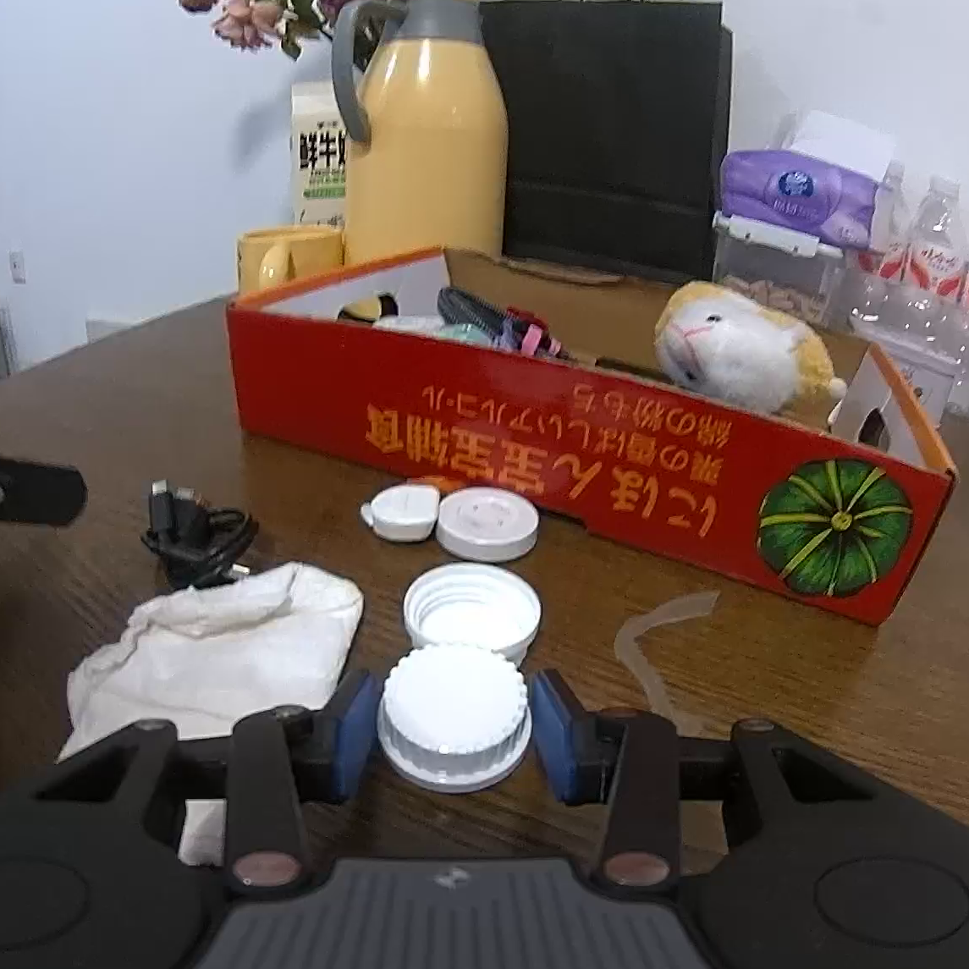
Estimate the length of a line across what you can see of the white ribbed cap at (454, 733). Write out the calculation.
Real size ≈ 3.5 cm
Edge pixels: (454, 644), (454, 793)
Size in the image = 793 − 644 = 149 px
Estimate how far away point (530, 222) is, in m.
0.545
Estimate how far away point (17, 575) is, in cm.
21.2
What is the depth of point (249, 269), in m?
0.480
